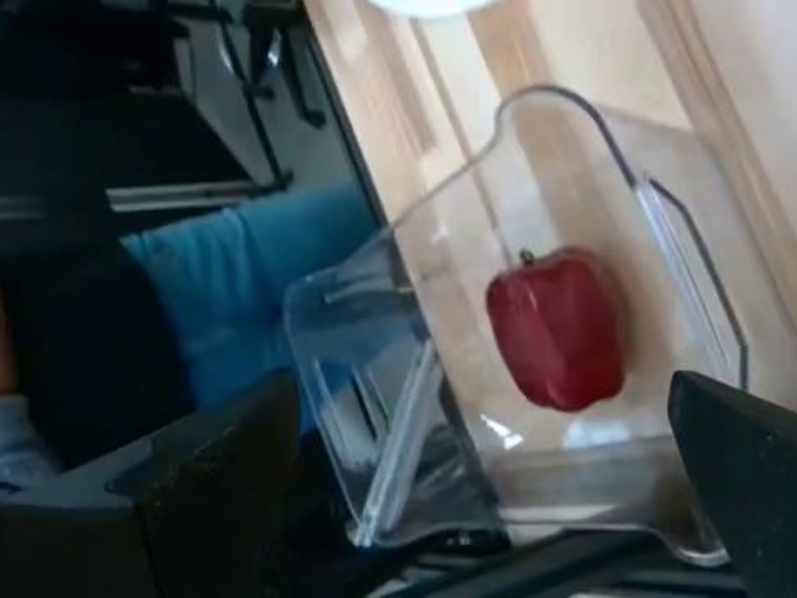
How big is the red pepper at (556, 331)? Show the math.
Real size ≈ 7.5 cm
Edges: (545, 258), (569, 410)
Apparent size = √((569 − 545)² + (410 − 258)²) = 154 px
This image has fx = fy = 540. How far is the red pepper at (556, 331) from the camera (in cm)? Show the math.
Distance from the camera = focal length × real size ÷ apparent size = 540 × 7.5 ÷ 154 = 26.3 cm
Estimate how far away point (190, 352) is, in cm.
74.0
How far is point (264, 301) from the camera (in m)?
0.794
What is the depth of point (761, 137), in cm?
22.6
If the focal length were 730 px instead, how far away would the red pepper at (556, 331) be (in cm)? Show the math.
Distance from the camera = focal length × real size ÷ apparent size = 730 × 7.5 ÷ 154 = 35.6 cm
